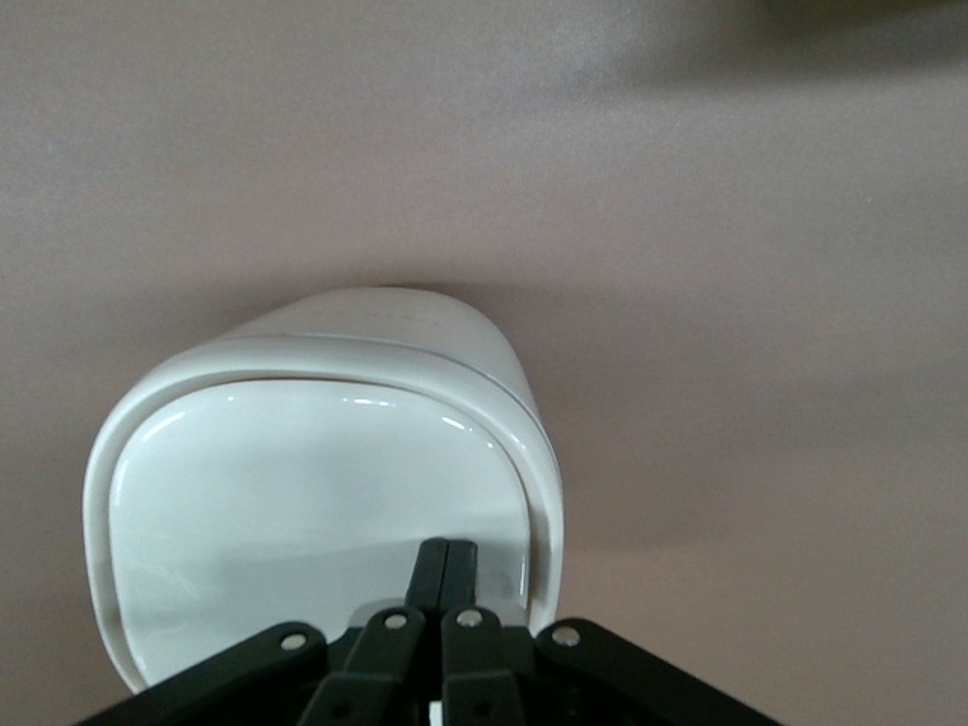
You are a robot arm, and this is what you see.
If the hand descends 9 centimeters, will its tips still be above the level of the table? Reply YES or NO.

YES

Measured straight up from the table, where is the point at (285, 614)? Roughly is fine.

about 14 centimeters

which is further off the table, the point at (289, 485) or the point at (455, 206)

the point at (289, 485)

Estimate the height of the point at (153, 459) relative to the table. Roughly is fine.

about 14 centimeters

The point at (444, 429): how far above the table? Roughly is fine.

about 14 centimeters

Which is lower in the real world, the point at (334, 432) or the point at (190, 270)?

the point at (190, 270)

